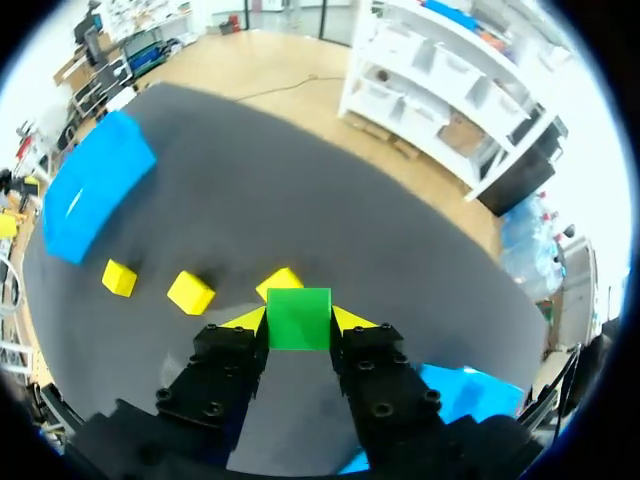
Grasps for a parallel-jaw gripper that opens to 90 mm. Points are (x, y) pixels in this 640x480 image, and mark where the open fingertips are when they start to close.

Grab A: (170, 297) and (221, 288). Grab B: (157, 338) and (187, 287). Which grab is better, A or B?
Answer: A

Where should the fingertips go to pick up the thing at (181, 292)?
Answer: [[176, 319], [213, 265]]

